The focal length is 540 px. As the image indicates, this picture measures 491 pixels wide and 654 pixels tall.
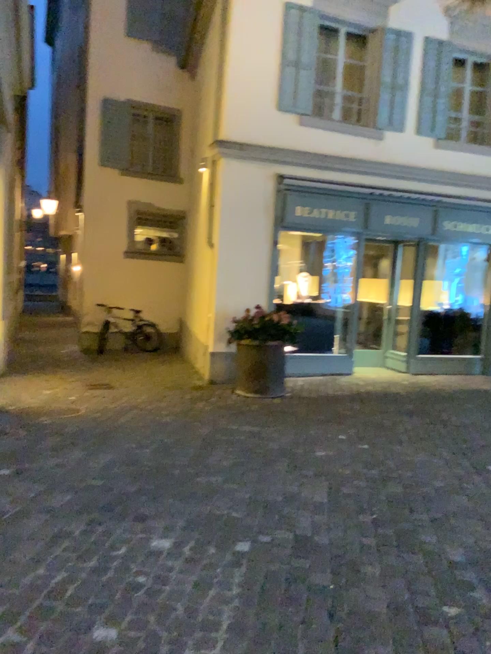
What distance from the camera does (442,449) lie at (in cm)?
451

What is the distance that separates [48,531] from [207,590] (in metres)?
0.92

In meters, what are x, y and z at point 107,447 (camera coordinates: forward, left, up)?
(4.04, 1.03, -0.95)

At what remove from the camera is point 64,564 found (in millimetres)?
2344

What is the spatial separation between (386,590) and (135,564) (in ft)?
3.57

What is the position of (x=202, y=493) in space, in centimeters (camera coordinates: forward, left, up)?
(328, 26, -105)

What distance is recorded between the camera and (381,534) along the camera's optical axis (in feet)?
9.36

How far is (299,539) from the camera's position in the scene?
2738 mm

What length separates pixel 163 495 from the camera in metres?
3.20

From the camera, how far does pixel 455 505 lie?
10.9 ft

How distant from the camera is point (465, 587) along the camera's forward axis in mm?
2355

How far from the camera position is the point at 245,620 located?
2.02 meters

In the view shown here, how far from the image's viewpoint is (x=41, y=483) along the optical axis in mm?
3268

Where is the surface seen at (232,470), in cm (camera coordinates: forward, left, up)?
(374, 8, -104)
